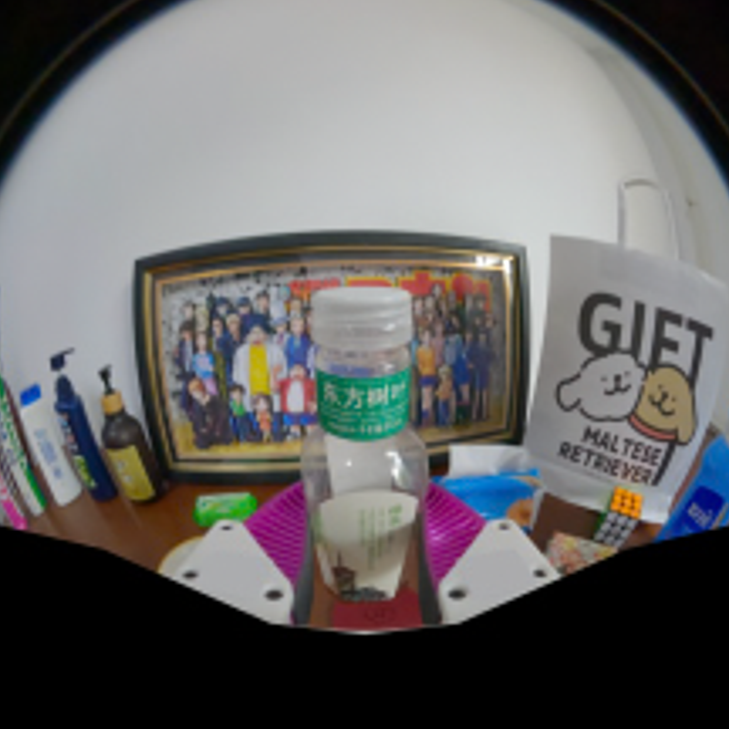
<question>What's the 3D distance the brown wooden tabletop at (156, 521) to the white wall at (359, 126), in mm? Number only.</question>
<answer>678</answer>
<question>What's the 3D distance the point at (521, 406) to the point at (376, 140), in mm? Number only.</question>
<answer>506</answer>
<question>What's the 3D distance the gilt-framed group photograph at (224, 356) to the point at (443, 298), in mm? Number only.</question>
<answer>318</answer>
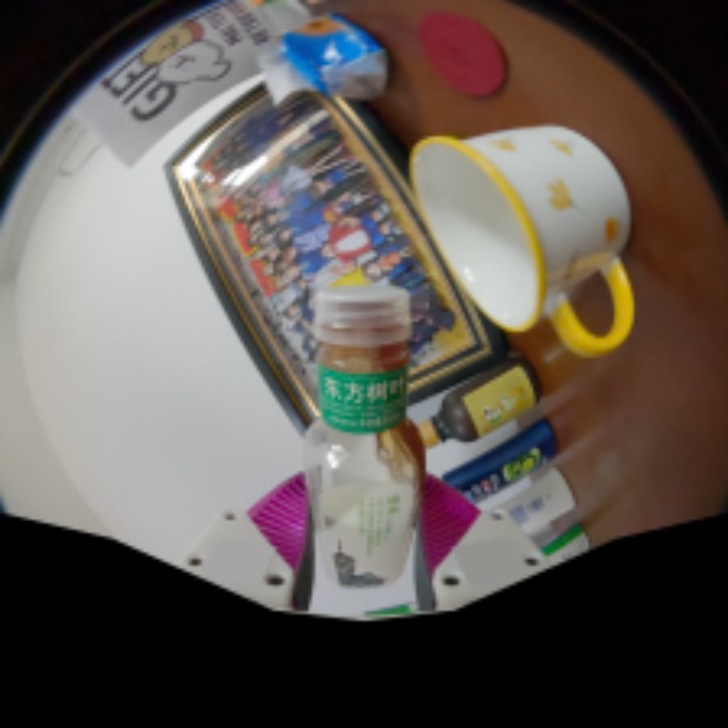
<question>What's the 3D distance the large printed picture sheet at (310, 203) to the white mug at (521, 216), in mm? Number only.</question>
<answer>343</answer>
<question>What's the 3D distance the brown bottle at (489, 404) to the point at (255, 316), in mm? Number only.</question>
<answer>349</answer>
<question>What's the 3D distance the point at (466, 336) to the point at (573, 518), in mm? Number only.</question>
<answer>359</answer>
